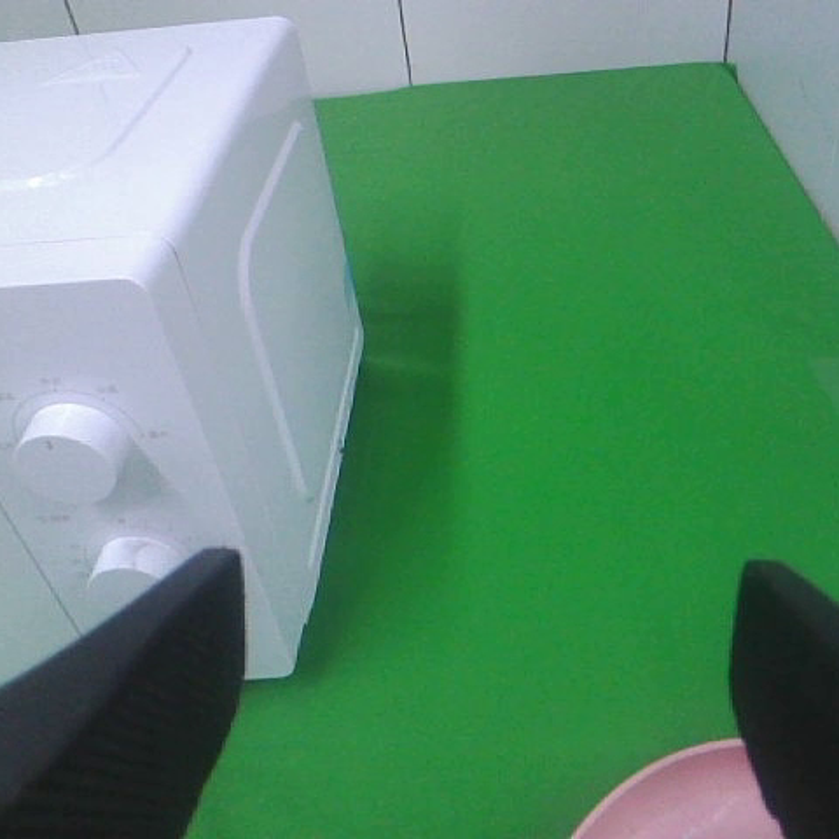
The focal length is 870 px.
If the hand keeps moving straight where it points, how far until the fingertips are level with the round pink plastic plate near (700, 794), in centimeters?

Approx. 19.1 cm.

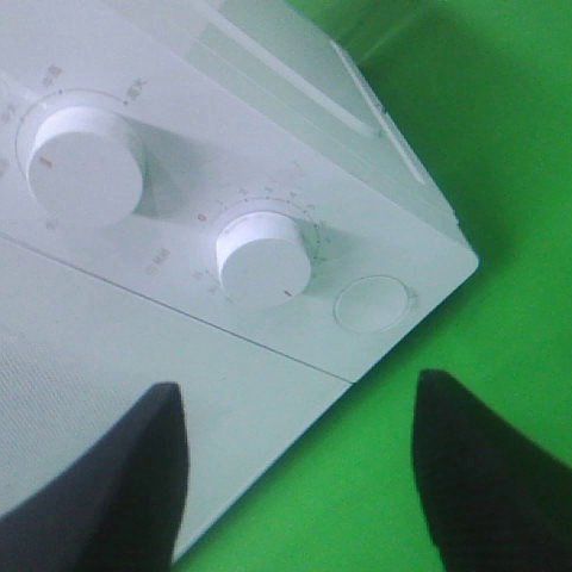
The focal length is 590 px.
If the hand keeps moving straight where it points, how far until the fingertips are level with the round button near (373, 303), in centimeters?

Approx. 13.9 cm.

